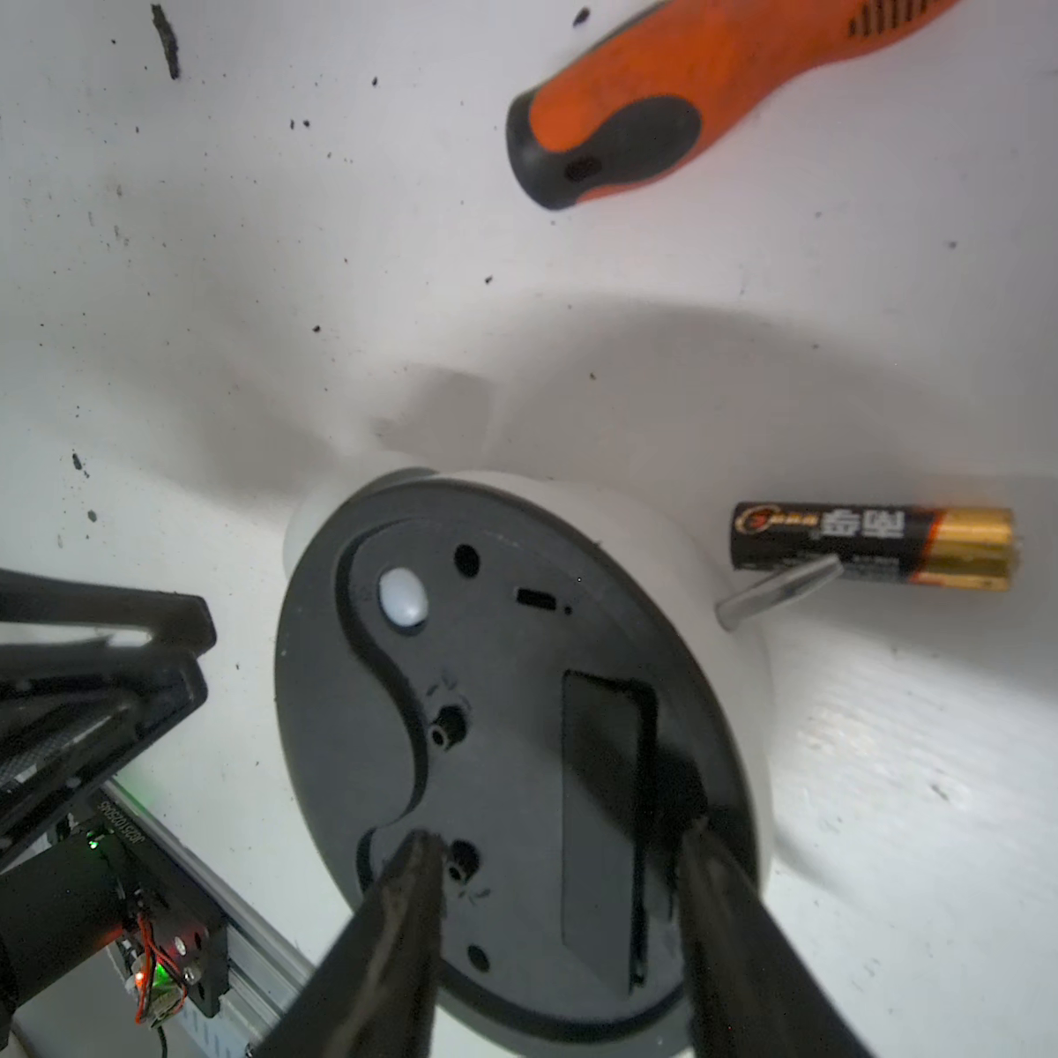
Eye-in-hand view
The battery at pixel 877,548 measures 1.4 cm across.
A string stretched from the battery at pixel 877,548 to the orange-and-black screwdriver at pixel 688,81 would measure 8.7 cm.
